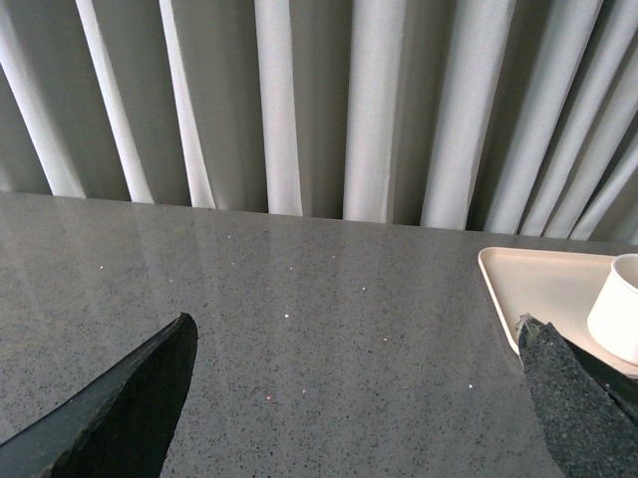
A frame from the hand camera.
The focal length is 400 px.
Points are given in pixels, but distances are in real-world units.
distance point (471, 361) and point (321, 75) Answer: Around 16.8 inches.
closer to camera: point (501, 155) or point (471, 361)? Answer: Point (471, 361).
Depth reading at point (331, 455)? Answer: Around 12.7 inches.
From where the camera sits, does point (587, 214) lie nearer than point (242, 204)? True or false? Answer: True.
